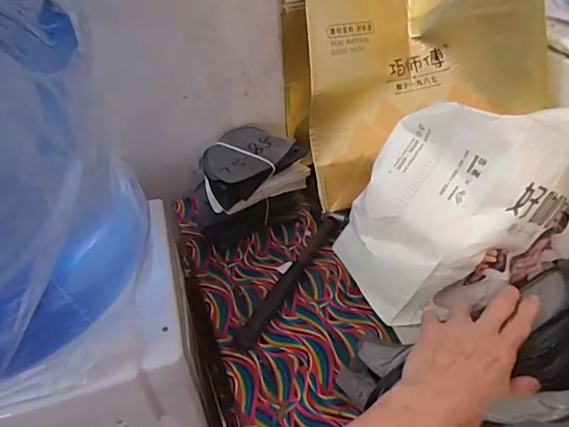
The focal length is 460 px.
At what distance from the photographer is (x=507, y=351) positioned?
0.38 m

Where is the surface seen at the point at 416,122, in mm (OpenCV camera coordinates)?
(128, -87, 443)

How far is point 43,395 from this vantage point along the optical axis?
1.157 ft

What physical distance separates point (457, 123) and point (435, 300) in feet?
0.60

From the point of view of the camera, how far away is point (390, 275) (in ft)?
1.55

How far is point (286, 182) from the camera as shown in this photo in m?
0.64

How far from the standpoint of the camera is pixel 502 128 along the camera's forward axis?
1.271ft

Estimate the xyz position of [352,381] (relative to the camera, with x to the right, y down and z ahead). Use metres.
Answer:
(0.066, 0.163, 0.445)

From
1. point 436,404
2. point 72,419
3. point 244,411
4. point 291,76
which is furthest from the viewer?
point 291,76

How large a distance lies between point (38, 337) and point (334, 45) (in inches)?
17.14

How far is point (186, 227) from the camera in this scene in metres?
0.66

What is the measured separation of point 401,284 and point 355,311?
0.08 m

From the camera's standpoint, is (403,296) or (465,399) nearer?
(465,399)

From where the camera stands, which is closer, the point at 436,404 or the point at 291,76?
the point at 436,404

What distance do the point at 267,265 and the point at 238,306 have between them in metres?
0.07

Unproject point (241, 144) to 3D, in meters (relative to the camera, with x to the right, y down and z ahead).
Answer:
(-0.059, -0.095, 0.631)

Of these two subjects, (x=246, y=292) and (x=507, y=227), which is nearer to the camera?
(x=507, y=227)

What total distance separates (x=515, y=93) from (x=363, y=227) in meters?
0.30

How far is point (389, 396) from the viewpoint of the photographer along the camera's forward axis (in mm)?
363

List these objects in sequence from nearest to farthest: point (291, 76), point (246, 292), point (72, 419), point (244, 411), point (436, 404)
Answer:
point (436, 404), point (72, 419), point (244, 411), point (246, 292), point (291, 76)

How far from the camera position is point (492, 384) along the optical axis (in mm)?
360

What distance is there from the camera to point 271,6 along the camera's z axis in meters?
0.60

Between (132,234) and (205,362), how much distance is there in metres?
0.25
